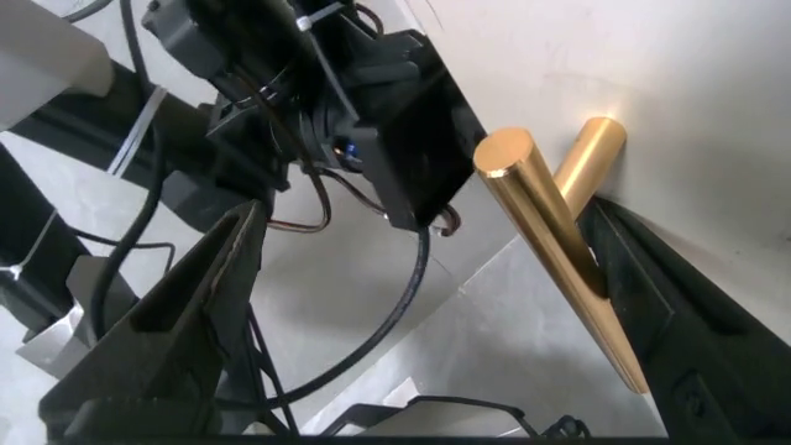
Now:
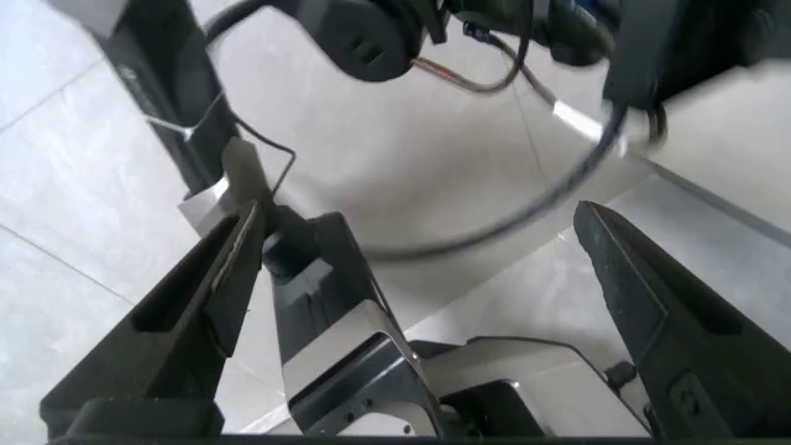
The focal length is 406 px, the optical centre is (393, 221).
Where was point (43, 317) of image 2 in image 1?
out of view
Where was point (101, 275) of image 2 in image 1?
[19, 373]
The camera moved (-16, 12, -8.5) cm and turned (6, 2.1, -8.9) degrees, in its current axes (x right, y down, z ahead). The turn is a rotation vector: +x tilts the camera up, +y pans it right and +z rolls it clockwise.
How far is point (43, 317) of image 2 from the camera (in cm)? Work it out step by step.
Match in image 1: out of view, so can't triangulate
Depth ≈ 69.9 cm
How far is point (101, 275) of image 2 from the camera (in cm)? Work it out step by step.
Match in image 1: (19, 373)
Lens distortion: small
Without the rotation = (19, 373) rotated by (-6, -2.1, 8.9) degrees = (-49, 363)
Shift in x = -49 - 101 = -150 px
Pixels from centre = -49 - 393 = -442 px
Depth = (focal length * move right - pixels from centre * move ahead) / shift = (406 * (-16) - (-442) * (-8.5)) / (-150) = (-6496 - 3757) / (-150) = -10253 / (-150) = 68.4 cm
